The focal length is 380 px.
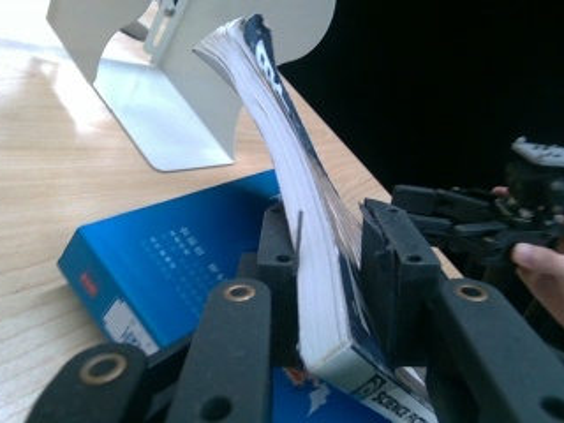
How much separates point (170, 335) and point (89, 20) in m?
0.227

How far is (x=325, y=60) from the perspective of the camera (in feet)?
4.368

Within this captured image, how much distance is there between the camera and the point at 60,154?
242 millimetres

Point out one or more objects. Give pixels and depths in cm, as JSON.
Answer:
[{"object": "pages", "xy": [305, 203], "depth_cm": 9.4}, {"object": "blue book", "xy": [173, 256], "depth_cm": 17.9}]

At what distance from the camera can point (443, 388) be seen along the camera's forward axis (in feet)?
0.214

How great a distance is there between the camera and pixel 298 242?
8.6cm

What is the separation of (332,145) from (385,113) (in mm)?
782

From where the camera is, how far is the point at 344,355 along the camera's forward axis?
0.068 metres

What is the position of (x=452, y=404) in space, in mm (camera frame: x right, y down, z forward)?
(28, 32, 63)

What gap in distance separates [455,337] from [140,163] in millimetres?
261

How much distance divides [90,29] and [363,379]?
28.7 cm

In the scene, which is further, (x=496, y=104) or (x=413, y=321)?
(x=496, y=104)

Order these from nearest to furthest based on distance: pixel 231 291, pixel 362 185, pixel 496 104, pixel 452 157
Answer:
pixel 231 291
pixel 362 185
pixel 496 104
pixel 452 157

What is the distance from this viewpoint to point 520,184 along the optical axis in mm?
311

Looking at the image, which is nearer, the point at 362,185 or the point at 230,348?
the point at 230,348

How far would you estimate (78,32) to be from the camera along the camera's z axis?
273 millimetres

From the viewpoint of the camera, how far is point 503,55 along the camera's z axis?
1006 millimetres

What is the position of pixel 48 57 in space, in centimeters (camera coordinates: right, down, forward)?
(-18.0, -11.9, 29.7)
